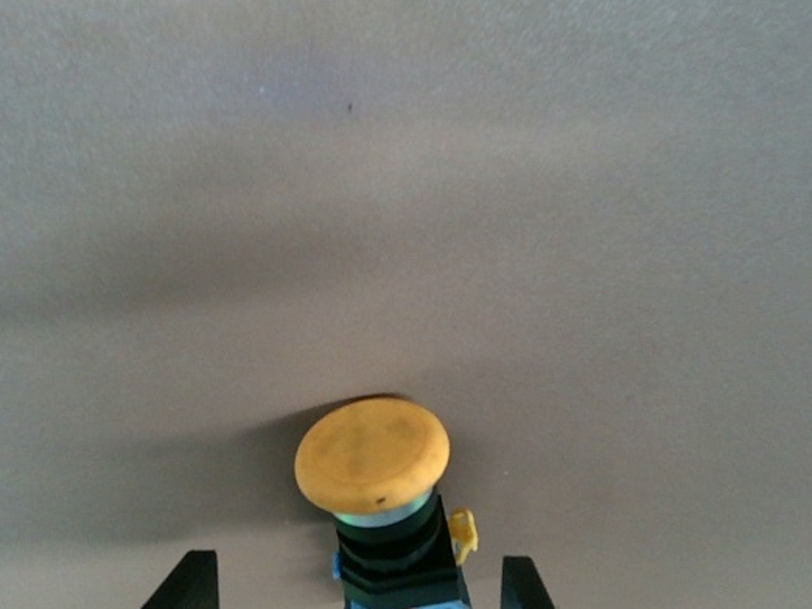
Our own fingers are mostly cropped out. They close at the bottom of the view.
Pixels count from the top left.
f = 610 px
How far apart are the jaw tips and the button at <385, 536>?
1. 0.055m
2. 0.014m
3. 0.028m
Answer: 3.
